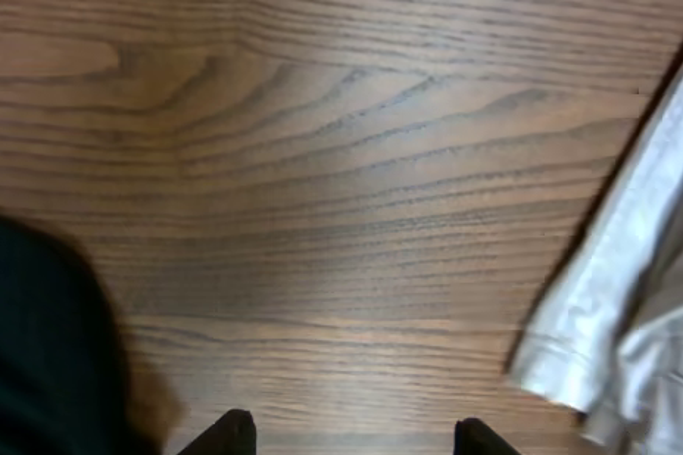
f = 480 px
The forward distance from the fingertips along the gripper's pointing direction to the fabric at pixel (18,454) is 0.091 m.
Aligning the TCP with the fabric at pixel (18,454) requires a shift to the left.
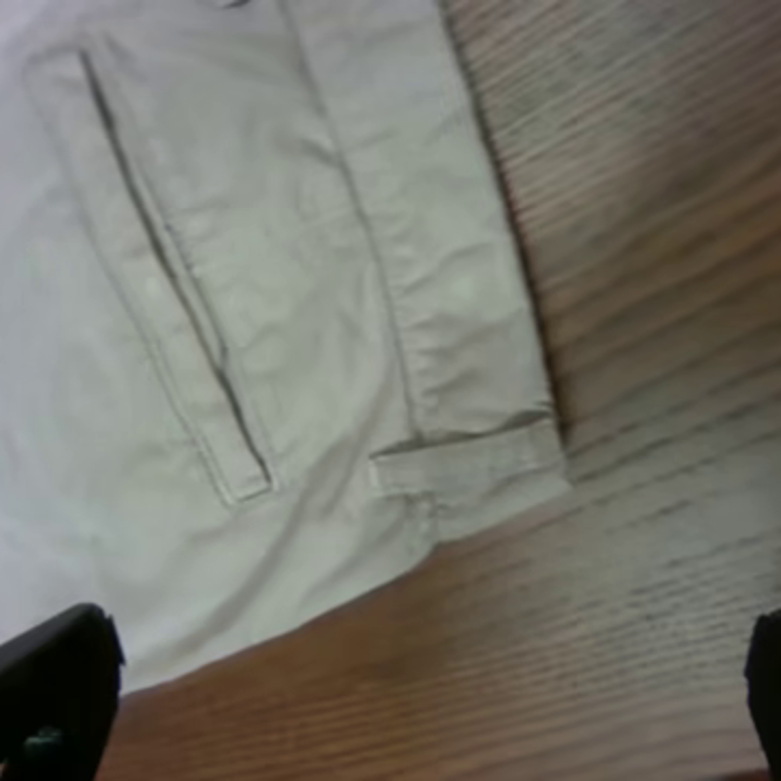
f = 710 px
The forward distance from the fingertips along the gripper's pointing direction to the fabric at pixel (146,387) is 0.144 m.
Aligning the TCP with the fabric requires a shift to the left.
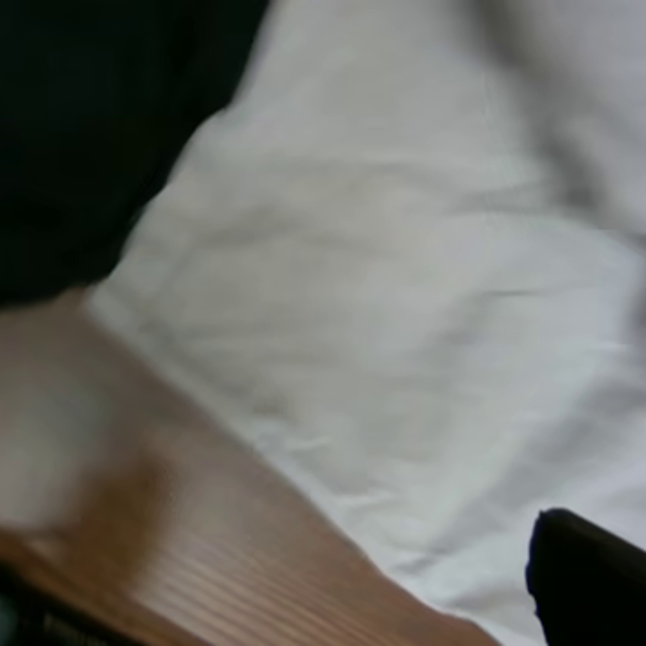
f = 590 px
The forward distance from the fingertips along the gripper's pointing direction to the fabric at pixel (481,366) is 0.207 m.
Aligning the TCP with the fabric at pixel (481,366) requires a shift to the right.
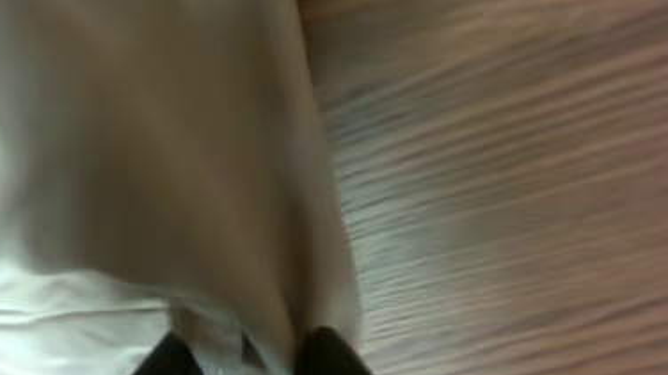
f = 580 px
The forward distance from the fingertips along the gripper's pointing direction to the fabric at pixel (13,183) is 0.078 m.
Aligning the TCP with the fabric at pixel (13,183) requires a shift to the left.
